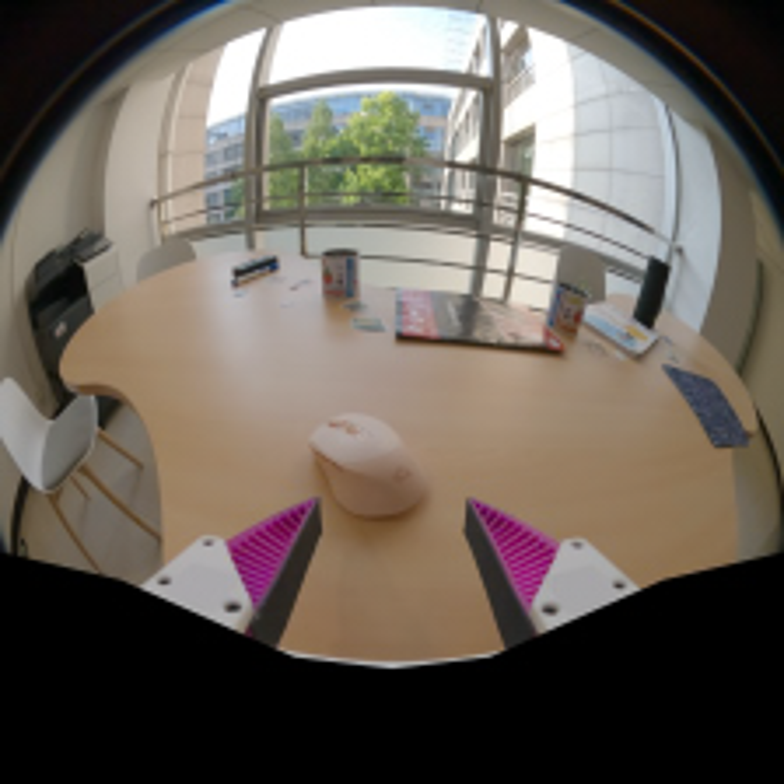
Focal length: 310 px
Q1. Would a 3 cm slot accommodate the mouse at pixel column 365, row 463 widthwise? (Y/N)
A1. N

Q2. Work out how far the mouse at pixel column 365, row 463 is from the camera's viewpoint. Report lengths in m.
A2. 0.221 m

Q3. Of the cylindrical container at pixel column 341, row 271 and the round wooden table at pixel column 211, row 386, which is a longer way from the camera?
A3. The cylindrical container

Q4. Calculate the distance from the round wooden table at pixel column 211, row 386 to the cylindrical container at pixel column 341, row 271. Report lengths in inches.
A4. 12.3 in

